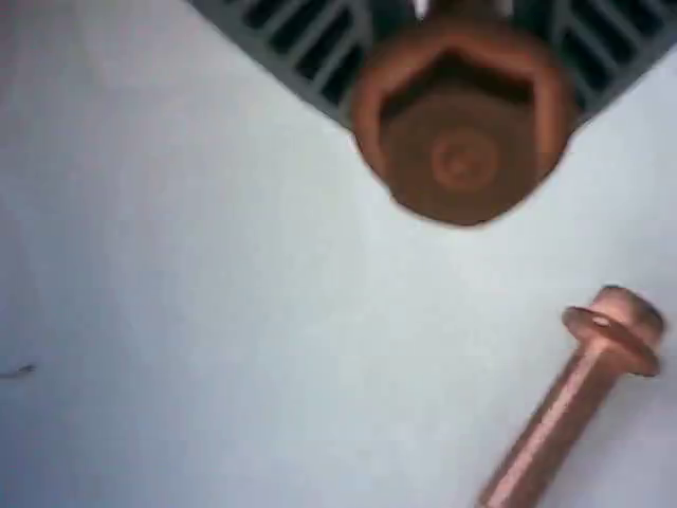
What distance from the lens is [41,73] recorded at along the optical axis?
18.9 centimetres

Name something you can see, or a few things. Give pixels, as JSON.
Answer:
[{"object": "bolt", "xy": [460, 144]}]

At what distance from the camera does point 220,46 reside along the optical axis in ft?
0.60

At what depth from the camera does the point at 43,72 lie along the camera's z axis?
0.618ft

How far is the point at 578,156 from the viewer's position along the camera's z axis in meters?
0.20

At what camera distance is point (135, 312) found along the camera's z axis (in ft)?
0.78
